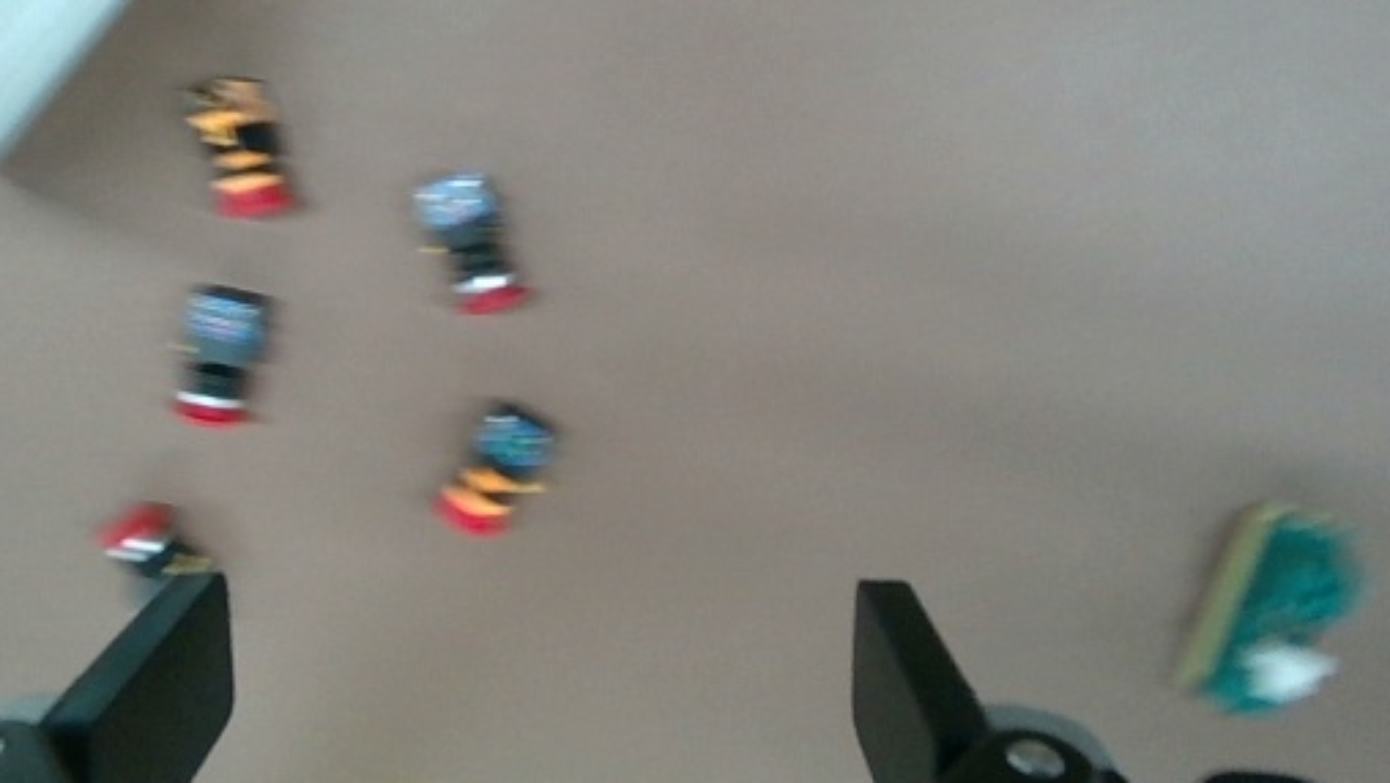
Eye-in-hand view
camera depth of the load switch: 614 millimetres
the load switch len: 129 millimetres
